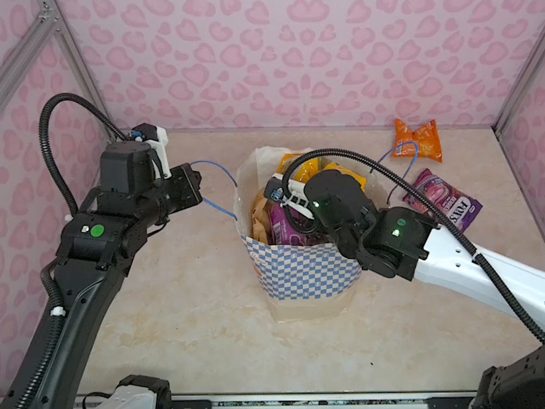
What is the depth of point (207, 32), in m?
1.019
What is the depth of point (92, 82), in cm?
110.5
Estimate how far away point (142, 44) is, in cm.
103.5
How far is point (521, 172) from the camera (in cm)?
118.3
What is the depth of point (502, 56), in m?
1.086
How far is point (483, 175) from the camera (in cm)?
113.0
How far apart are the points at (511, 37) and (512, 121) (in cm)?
28.2
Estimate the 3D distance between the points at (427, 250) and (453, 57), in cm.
76.4
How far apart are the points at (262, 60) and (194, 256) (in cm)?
53.1
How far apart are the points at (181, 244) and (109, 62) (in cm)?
51.8
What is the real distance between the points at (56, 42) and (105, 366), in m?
0.744
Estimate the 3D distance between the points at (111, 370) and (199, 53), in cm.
75.4
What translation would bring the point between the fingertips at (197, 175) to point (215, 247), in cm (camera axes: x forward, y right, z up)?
25.0, -0.9, -18.0
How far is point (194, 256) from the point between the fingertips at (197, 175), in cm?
31.2
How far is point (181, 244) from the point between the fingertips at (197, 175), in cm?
32.2
